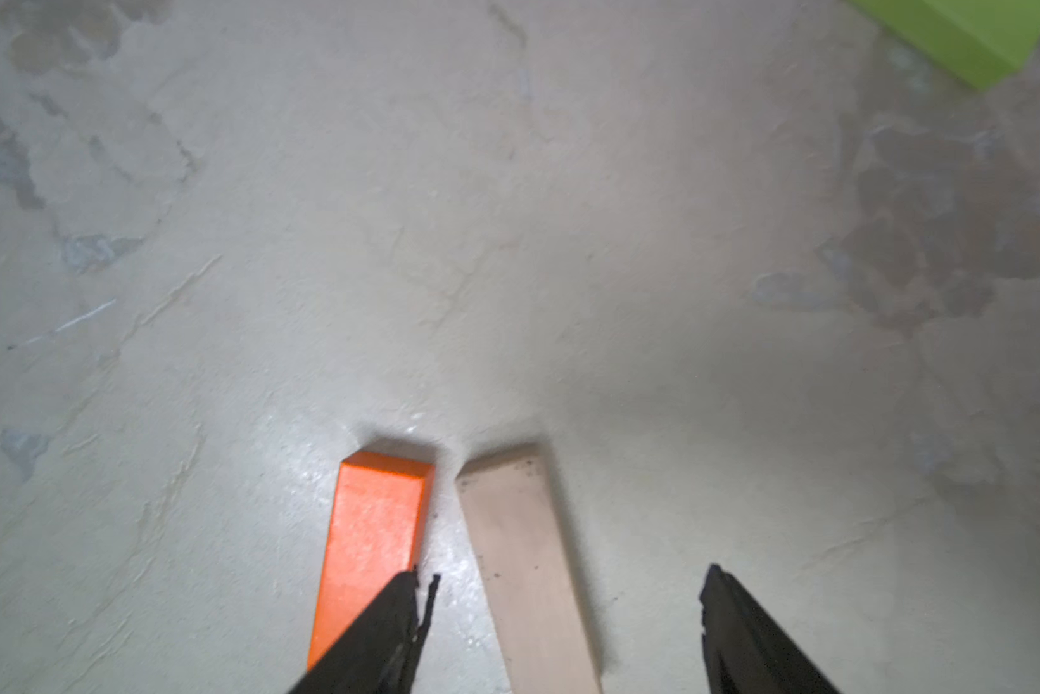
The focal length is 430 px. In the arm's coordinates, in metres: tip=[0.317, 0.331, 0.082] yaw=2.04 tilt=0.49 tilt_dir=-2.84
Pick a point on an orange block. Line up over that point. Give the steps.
Orange block: pixel (381, 496)
Spot straight below the gripper: (551, 527)
Gap right in the picture ≈ -0.058 m
Gap up in the picture ≈ 0.010 m
Picture right, in the arm's axes = (cos(yaw), sin(yaw)) = (cos(2.04), sin(2.04)) = (-0.452, 0.892)
Picture up, in the arm's axes = (-sin(yaw), cos(yaw)) = (-0.892, -0.452)
Move = gap right × picture right + gap up × picture up = -0.058 × (-0.452, 0.892) + 0.010 × (-0.892, -0.452) = (0.017, -0.056) m
New position = tip + move = (0.317, 0.331) + (0.017, -0.056) = (0.334, 0.275) m
Length of the move = √(0.017² + (-0.056)²) = 0.059 m
Lined up before moving (within 0.02 m)? 0.059 ≥ 0.02, so no
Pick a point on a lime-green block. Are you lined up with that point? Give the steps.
Lime-green block: pixel (976, 28)
Spot straight below the gripper: (551, 527)
Gap right in the picture ≈ 0.136 m
Gap up in the picture ≈ 0.155 m
Picture right, in the arm's axes = (cos(yaw), sin(yaw)) = (cos(2.04), sin(2.04)) = (-0.452, 0.892)
Picture up, in the arm's axes = (-sin(yaw), cos(yaw)) = (-0.892, -0.452)
Move = gap right × picture right + gap up × picture up = 0.136 × (-0.452, 0.892) + 0.155 × (-0.892, -0.452) = (-0.200, 0.051) m
New position = tip + move = (0.317, 0.331) + (-0.200, 0.051) = (0.117, 0.382) m
Length of the move = √((-0.200)² + 0.051²) = 0.206 m
Lined up (within 0.02 m)? 0.206 ≥ 0.02, so no
